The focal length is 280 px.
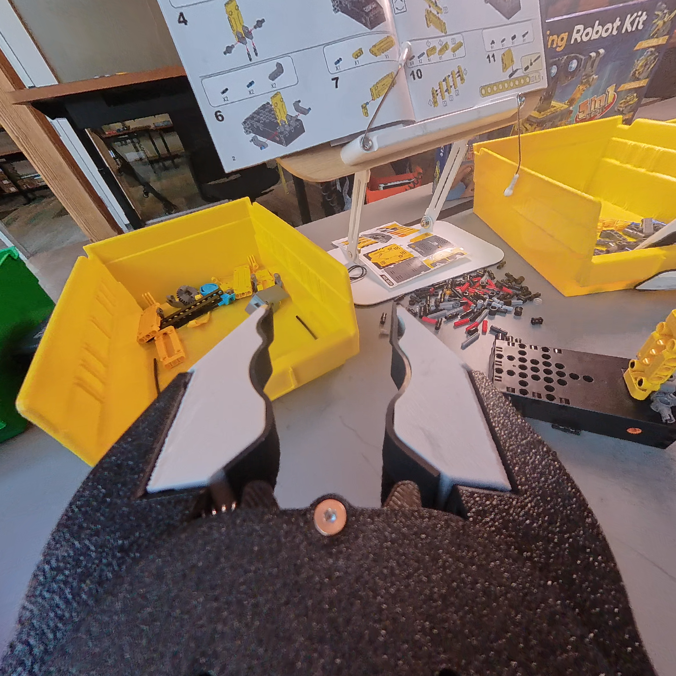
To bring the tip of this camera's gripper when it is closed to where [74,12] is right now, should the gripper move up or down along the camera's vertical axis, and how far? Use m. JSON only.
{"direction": "up", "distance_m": 2.606}

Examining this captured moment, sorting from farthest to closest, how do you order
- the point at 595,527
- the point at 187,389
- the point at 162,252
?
1. the point at 162,252
2. the point at 187,389
3. the point at 595,527

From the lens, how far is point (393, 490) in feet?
0.200

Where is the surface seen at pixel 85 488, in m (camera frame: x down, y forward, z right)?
(0.032, 0.060, -0.054)

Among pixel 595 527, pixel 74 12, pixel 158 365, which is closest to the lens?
pixel 595 527

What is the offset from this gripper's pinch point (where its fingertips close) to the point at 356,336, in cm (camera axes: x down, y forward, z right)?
(1.3, 8.8, 1.5)

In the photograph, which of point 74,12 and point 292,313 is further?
point 74,12

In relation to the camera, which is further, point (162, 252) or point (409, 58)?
point (162, 252)

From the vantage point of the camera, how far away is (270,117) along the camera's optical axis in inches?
8.82

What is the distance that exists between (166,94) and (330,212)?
40.08 inches

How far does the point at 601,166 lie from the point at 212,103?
556 millimetres

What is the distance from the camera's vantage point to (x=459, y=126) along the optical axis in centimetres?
27.8

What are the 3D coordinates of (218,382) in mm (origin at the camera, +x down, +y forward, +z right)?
(14, 88, -37)

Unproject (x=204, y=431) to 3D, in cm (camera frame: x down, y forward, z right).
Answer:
(2.4, 7.2, -3.4)

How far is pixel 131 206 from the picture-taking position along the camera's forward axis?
5.305 ft

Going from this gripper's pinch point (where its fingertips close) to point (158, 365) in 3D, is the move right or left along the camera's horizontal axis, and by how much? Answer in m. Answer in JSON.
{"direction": "left", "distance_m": 0.202}

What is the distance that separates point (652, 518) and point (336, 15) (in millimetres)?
395

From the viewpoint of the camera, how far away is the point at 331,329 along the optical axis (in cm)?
27.9

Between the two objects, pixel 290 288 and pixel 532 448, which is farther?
pixel 290 288

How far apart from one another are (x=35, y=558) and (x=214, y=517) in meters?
0.259

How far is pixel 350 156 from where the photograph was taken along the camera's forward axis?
0.249 m

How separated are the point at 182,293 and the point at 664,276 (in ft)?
1.726

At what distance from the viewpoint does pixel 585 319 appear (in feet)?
0.916

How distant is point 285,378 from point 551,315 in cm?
27.3

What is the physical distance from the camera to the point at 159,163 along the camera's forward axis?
4.487 meters

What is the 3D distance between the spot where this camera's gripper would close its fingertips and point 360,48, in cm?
22.7

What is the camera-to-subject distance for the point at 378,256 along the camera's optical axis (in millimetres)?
406
